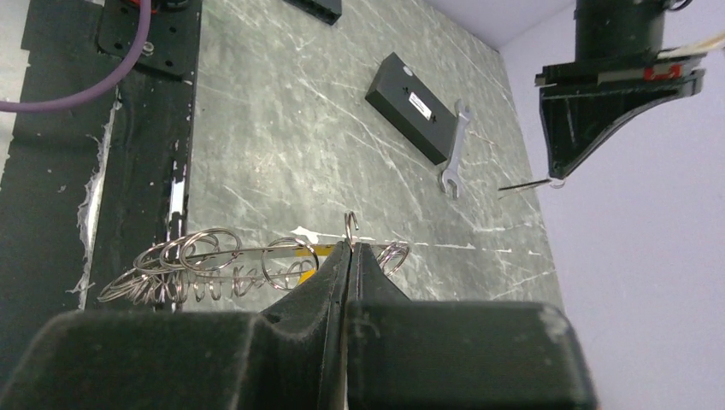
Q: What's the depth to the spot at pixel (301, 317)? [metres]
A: 0.07 m from the camera.
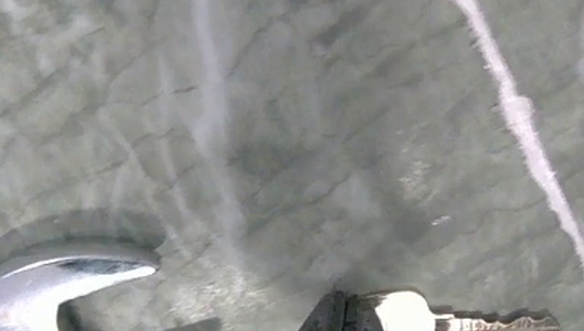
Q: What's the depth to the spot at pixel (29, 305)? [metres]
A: 0.14 m from the camera.
